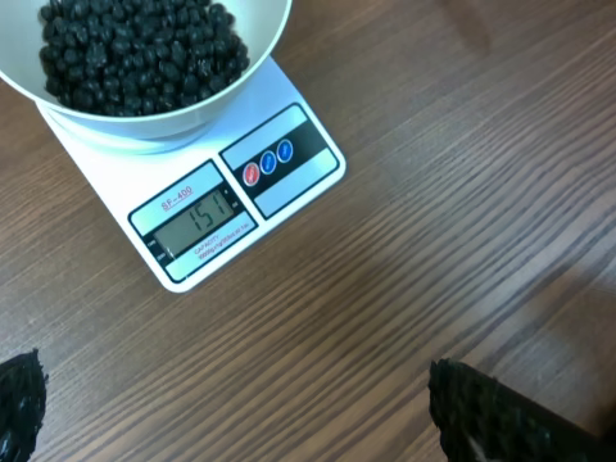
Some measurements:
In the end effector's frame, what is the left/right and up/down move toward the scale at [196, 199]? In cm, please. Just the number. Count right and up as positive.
[-3.3, -2.9]

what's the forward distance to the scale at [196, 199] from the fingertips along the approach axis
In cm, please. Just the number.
18.3

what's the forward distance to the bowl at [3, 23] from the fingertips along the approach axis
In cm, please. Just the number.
17.6

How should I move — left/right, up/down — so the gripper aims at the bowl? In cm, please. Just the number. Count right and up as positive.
[-13.0, +7.5]

